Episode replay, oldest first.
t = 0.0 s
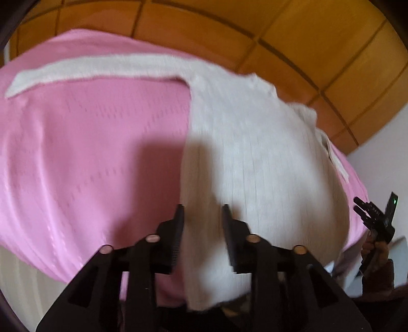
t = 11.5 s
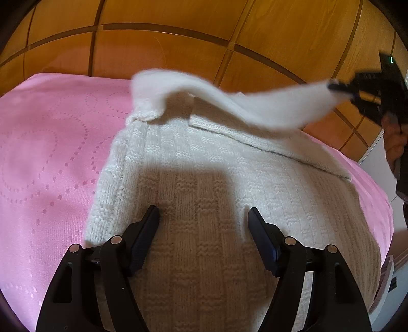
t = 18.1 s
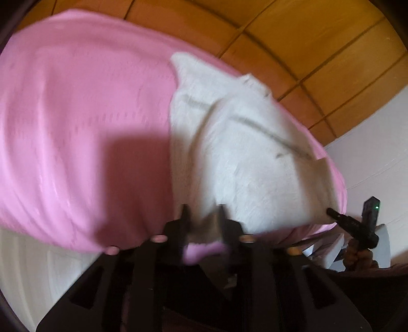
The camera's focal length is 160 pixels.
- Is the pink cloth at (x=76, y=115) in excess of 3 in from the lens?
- Yes
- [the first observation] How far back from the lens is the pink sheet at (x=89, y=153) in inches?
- I'd say 4.8 in.
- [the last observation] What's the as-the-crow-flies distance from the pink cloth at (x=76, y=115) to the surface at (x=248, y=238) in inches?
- Close to 7.2 in.
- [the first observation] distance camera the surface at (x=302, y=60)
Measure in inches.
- 14.8 in from the camera.
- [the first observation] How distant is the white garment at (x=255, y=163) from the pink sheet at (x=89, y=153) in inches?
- I'd say 7.0 in.
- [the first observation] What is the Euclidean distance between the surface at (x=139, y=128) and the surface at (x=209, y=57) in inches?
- 16.4 in or so.
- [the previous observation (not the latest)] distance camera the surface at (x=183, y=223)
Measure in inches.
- 4.2 in, roughly.
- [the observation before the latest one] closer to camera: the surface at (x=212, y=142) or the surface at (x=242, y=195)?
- The nearer one is the surface at (x=242, y=195).
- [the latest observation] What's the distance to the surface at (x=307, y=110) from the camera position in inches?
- I'd estimate 25.6 in.
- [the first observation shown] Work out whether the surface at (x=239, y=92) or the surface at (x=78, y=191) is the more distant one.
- I think the surface at (x=239, y=92).
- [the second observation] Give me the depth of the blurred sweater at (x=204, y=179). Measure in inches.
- The depth is 5.5 in.
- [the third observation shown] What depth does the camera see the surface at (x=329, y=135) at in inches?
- Close to 32.0 in.
